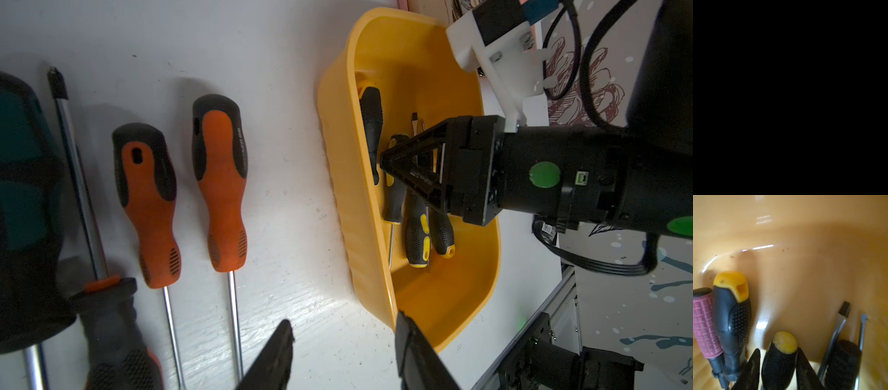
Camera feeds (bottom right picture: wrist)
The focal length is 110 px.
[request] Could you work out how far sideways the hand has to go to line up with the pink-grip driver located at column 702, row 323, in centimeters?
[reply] left by 5.5 centimeters
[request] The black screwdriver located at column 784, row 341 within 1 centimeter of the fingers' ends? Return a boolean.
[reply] false
